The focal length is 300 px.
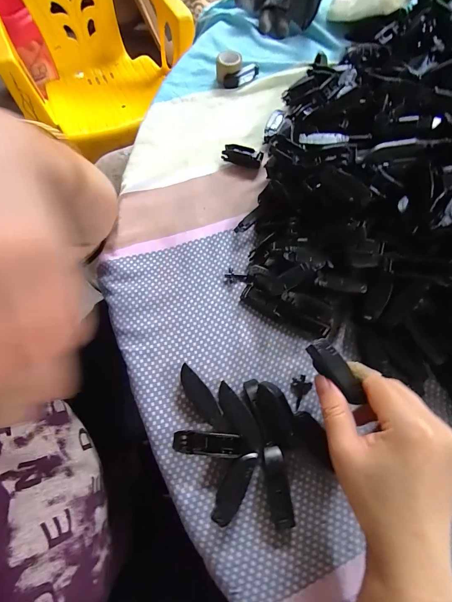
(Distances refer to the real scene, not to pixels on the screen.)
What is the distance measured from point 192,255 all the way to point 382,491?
0.798 feet

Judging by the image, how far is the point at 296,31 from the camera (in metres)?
0.463

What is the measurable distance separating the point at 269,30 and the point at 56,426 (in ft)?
1.979

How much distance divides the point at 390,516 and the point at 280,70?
0.519 meters

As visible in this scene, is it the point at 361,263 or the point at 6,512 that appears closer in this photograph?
the point at 6,512

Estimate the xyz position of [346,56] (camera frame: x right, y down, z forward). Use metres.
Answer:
(0.168, -0.342, 0.410)

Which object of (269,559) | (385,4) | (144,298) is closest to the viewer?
(269,559)

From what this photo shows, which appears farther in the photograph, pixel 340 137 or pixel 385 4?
pixel 385 4

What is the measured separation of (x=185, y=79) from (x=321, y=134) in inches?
9.70

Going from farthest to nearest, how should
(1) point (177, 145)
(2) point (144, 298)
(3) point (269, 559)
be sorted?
(1) point (177, 145) → (2) point (144, 298) → (3) point (269, 559)

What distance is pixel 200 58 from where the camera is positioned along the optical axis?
438 mm

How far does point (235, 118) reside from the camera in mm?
386

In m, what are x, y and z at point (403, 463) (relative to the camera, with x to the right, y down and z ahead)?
(0.102, 0.094, 0.178)

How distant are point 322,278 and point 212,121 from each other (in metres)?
0.268

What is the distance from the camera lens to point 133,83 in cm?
109.6

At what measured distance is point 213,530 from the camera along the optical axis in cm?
23.6

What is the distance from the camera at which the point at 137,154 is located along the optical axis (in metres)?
0.362

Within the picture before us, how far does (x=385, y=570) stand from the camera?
173 millimetres

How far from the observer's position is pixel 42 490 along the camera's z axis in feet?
0.790

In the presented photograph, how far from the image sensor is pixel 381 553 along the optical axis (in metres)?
0.175

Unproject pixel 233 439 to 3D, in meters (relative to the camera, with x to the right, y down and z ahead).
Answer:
(0.005, 0.111, 0.244)

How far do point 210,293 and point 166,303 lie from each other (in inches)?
1.75

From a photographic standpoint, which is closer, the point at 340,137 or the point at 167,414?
the point at 167,414
